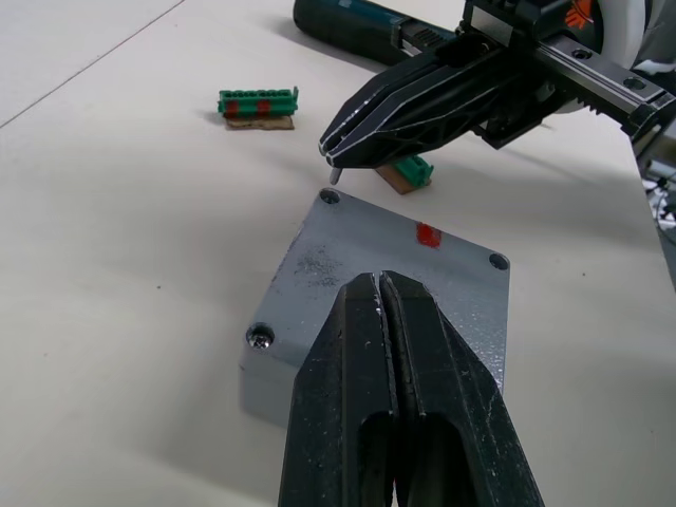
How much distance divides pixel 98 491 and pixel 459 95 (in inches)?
6.59

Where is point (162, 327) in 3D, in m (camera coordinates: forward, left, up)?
(0.151, 0.064, -0.027)

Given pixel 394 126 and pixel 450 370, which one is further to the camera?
pixel 394 126

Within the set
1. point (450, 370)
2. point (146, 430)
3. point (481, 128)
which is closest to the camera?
point (450, 370)

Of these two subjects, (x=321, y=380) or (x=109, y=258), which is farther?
(x=109, y=258)

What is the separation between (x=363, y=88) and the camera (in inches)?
6.05

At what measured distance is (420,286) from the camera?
0.265ft

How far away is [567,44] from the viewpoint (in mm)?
140

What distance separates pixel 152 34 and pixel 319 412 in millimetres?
301

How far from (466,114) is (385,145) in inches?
1.23

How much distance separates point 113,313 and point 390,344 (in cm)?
12.3

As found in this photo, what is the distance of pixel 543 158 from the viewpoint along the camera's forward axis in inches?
11.09

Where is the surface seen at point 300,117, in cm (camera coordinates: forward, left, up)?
(25.4, 2.3, 8.3)

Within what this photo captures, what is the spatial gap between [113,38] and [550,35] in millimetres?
259

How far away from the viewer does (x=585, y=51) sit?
139mm

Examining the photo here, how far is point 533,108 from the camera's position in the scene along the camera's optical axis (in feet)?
0.523

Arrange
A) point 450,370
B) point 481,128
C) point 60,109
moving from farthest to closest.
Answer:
point 60,109, point 481,128, point 450,370

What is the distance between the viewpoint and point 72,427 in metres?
0.125

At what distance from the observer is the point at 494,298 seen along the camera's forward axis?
0.467 feet

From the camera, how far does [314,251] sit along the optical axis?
0.417 feet

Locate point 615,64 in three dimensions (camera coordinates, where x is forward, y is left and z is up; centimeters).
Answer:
(13.5, -9.2, 6.2)

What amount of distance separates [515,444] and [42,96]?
26.8 cm

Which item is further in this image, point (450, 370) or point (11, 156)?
point (11, 156)
